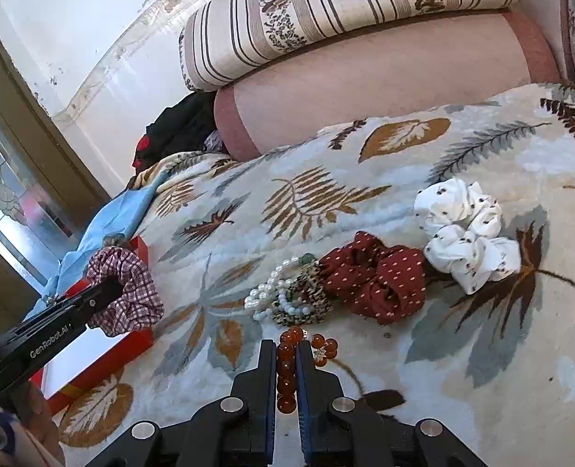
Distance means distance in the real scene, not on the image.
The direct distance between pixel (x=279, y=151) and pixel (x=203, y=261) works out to 301 mm.
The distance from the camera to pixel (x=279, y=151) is 550 mm.
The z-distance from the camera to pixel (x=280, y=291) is 235 mm.
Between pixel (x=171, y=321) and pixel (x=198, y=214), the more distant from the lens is pixel (x=198, y=214).
